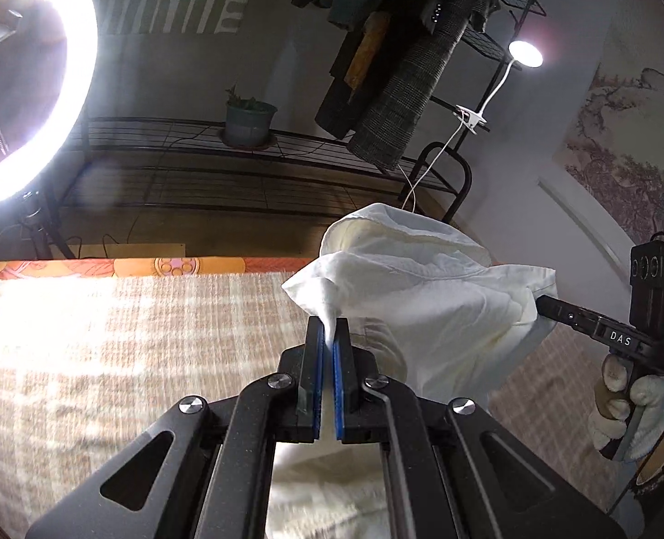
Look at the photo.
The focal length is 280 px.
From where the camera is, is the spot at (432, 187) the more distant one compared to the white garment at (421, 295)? yes
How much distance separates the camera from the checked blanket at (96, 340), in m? Estimated at 0.179 metres.
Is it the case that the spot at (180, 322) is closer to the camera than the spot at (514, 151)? yes
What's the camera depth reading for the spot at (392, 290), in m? 0.161 metres or so.
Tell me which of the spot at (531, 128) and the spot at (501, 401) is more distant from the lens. My answer is the spot at (531, 128).
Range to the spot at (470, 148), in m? The spot at (470, 148) sits about 1.302 metres away.
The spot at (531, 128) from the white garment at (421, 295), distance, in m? The distance is about 1.361 metres.
